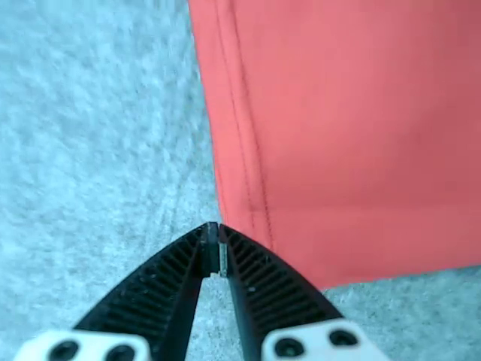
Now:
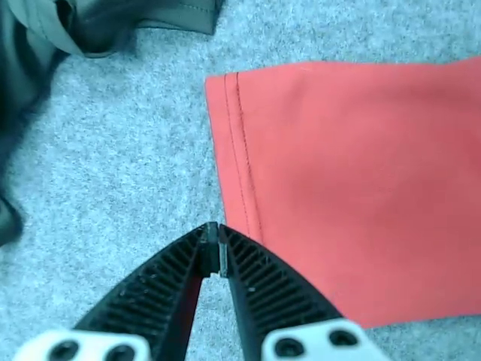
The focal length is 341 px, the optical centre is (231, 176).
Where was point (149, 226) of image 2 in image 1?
[115, 153]
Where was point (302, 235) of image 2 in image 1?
[309, 162]
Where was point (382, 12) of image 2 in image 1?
out of view
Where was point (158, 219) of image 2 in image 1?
[126, 144]
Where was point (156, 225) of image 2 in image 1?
[123, 152]
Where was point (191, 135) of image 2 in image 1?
[163, 30]
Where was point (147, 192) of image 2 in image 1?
[109, 110]
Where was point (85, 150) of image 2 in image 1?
[23, 53]
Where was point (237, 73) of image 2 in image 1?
out of view
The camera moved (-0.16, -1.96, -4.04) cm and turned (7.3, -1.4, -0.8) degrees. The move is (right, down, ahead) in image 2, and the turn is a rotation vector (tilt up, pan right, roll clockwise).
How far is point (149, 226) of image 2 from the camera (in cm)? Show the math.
In image 1: (115, 153)
Lens distortion: small
Without the rotation = (115, 153) rotated by (-7.3, 1.4, 0.8) degrees = (124, 195)
Disparity in y = 195 - 226 = -31 px
Pixels from centre = 195 - 176 = 19 px
Depth = (focal length · move down - pixels from centre · move ahead) / disparity = (341 · (-1.96) - 19 · (-4.04)) / (-31) = (-668.36 - (-76.76)) / (-31) = -591.6 / (-31) = 19.1 cm
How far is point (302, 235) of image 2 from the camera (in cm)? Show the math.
In image 1: (309, 162)
Lens distortion: small
Without the rotation = (309, 162) rotated by (-7.3, 1.4, 0.8) degrees = (318, 207)
Disparity in y = 207 - 235 = -28 px
Pixels from centre = 207 - 176 = 31 px
Depth = (focal length · move down - pixels from centre · move ahead) / disparity = (341 · (-1.96) - 31 · (-4.04)) / (-28) = (-668.36 - (-125.24)) / (-28) = -543.12 / (-28) = 19.4 cm
